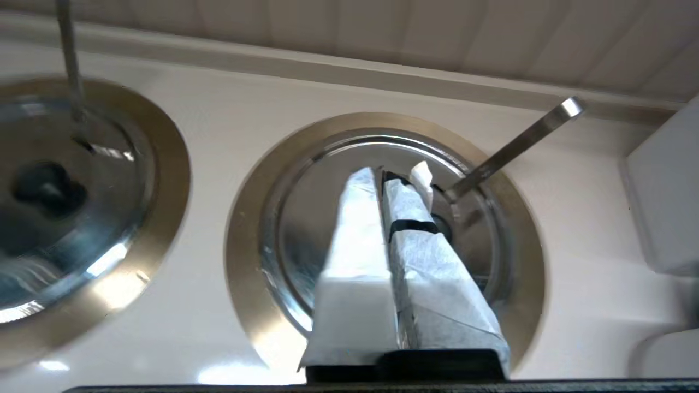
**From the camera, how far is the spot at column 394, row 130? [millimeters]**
I'd estimate 390 millimeters.

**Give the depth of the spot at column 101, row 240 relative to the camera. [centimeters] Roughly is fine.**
Estimated at 30 centimeters.

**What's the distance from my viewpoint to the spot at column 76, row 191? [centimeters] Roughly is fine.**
Estimated at 31 centimeters.

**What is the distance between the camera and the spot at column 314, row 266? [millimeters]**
The depth is 309 millimeters.

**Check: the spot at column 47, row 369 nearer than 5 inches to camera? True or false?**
false

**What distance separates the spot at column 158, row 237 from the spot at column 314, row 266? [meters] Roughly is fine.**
Roughly 0.14 meters in a straight line.

